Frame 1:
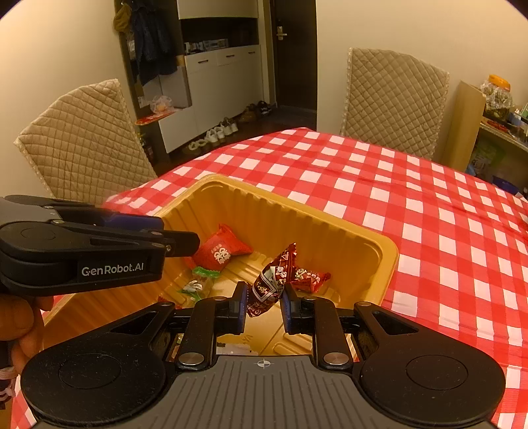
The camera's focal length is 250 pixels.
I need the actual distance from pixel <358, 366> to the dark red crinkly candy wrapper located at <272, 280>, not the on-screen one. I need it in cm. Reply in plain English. A string stretched from pixel <358, 366> to the dark red crinkly candy wrapper located at <272, 280> would measure 7.9 centimetres.
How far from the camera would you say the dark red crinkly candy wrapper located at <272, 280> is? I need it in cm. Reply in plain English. From the viewpoint of this photo, the dark red crinkly candy wrapper located at <272, 280> is 13.0 centimetres away.
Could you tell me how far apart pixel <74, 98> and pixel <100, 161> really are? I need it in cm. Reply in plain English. The real-world distance between pixel <74, 98> and pixel <100, 161> is approximately 25.5 centimetres.
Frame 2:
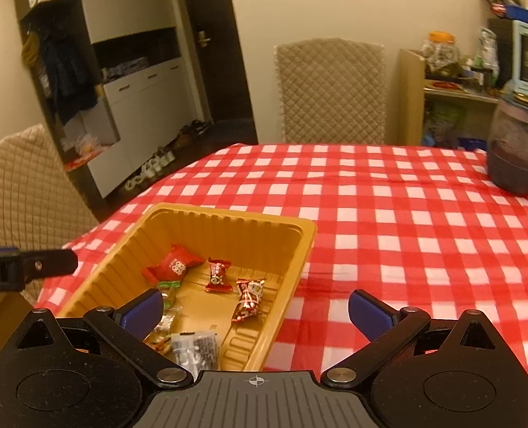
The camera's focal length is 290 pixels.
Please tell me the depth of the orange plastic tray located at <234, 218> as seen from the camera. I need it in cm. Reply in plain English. The depth of the orange plastic tray located at <234, 218> is 31.6 centimetres.
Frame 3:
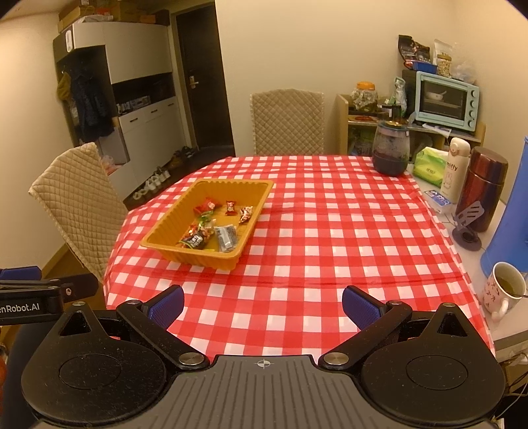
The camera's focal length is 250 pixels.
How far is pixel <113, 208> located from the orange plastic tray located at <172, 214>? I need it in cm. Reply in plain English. The real-world distance between pixel <113, 208> and the orange plastic tray located at <172, 214> is approximately 76.6 centimetres.
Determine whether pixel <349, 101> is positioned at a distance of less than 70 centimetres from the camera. No.
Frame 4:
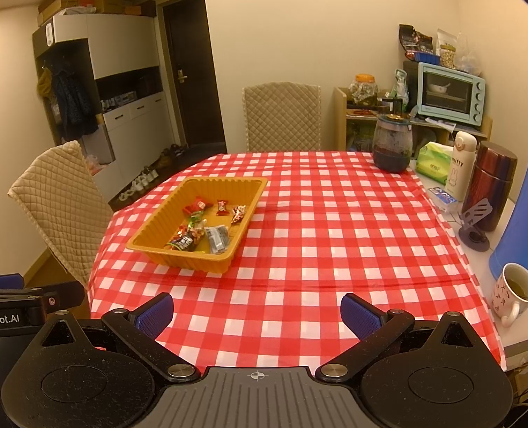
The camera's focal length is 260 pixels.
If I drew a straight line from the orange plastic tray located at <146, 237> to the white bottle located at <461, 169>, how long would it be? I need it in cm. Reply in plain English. The estimated distance from the white bottle located at <461, 169> to the orange plastic tray located at <146, 237> is 76.5 centimetres.
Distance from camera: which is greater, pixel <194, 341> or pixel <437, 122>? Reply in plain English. Of pixel <194, 341> and pixel <437, 122>, the one sitting further away is pixel <437, 122>.
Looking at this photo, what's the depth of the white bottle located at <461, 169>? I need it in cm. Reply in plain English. The range from the camera to the white bottle located at <461, 169> is 52.6 centimetres.
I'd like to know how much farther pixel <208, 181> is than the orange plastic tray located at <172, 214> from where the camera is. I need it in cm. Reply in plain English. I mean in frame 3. Seen from the camera, pixel <208, 181> lies further off than the orange plastic tray located at <172, 214> by about 9.9 centimetres.
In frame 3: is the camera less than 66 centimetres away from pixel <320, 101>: No.
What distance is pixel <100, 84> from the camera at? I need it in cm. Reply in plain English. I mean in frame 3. The image puts pixel <100, 84> at a depth of 169.8 centimetres.
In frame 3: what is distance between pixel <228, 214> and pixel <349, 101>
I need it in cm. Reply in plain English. Pixel <228, 214> and pixel <349, 101> are 117.4 centimetres apart.
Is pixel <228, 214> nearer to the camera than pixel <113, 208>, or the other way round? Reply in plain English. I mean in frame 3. Of pixel <113, 208> and pixel <228, 214>, the camera is closer to pixel <228, 214>.
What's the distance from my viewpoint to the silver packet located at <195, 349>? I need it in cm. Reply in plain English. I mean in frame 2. The silver packet located at <195, 349> is at a depth of 23.4 centimetres.
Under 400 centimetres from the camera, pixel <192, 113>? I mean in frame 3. Yes.
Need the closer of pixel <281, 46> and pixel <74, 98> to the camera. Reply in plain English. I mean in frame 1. Between pixel <281, 46> and pixel <74, 98>, the lens is nearest to pixel <74, 98>.
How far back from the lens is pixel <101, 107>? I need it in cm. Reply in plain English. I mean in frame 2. The estimated depth of pixel <101, 107> from the camera is 186.1 centimetres.
